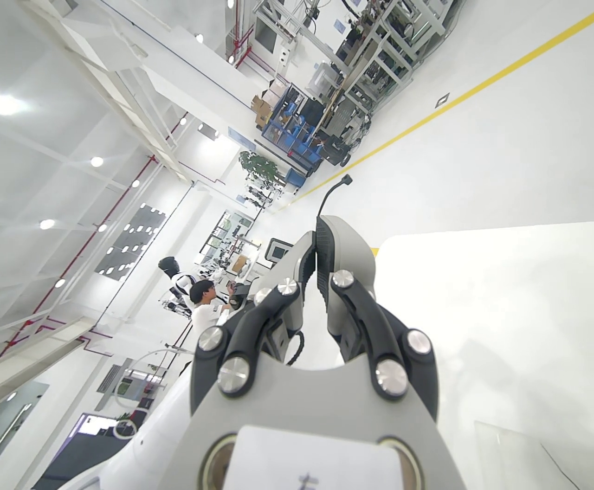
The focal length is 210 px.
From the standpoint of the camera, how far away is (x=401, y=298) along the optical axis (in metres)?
0.44

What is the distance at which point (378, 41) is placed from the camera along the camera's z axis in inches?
117.12

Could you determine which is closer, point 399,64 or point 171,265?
point 171,265

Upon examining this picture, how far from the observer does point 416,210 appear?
1.59m

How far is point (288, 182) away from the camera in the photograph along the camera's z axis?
5773 millimetres

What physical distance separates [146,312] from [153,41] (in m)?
6.30

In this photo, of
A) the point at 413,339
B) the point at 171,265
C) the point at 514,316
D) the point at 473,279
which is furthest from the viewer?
the point at 171,265

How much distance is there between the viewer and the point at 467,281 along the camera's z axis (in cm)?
35.1

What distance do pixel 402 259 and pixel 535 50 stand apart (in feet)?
6.61

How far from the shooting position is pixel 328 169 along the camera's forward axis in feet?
14.49

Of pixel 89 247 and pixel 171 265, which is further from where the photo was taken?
pixel 89 247

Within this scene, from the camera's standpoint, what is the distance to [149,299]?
5.75 metres

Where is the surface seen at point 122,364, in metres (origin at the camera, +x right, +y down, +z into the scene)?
(-4.943, 3.475, 5.291)

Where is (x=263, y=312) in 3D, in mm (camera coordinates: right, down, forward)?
(-19, 31, 76)

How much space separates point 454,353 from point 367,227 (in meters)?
1.78

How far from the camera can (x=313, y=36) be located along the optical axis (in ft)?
11.04

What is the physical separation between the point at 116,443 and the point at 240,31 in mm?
8901
